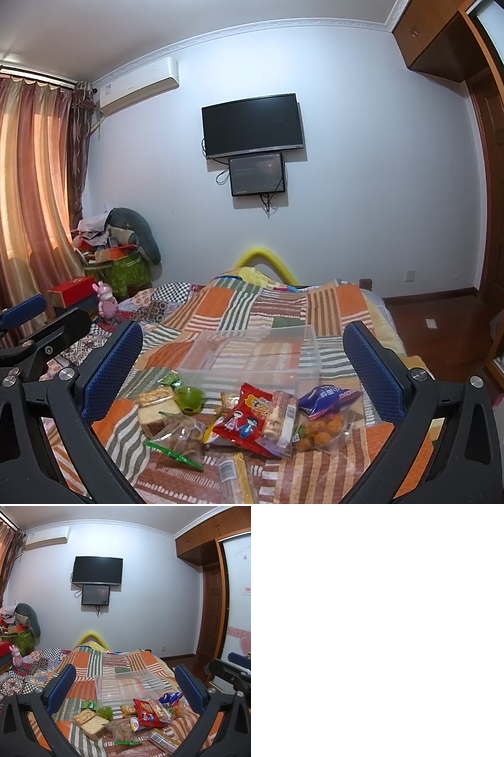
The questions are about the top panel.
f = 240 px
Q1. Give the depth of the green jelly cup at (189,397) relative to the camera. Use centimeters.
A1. Roughly 35.3 centimeters.

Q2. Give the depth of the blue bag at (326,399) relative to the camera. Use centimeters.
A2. Roughly 29.0 centimeters.

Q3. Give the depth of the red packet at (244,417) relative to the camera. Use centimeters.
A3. Roughly 28.0 centimeters.

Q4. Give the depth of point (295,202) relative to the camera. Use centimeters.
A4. Roughly 171.2 centimeters.

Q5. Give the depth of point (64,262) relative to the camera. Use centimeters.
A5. Roughly 152.3 centimeters.

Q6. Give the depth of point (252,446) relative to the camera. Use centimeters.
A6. Roughly 24.2 centimeters.

